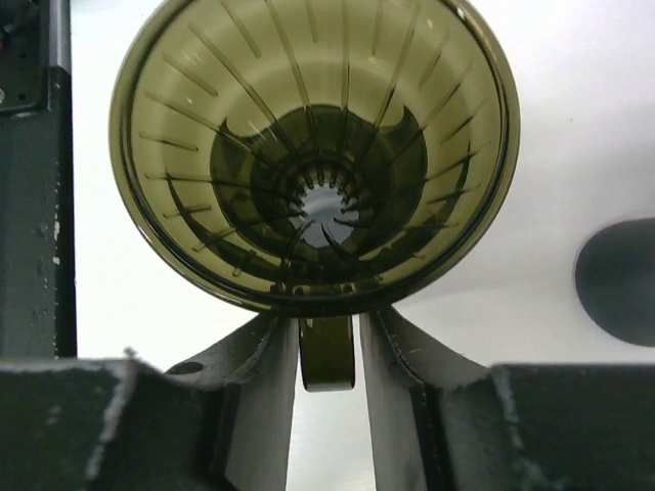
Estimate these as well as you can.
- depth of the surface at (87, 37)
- Around 0.36 m.
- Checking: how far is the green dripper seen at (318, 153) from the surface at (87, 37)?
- 0.33 m
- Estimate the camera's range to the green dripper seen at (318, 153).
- Looks like 0.17 m.
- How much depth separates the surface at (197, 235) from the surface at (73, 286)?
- Roughly 0.20 m farther from the camera.
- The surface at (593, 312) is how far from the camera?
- I'd estimate 0.28 m.
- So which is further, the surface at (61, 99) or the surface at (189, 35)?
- It would be the surface at (61, 99).
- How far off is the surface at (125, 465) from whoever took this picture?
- Estimated at 0.04 m.
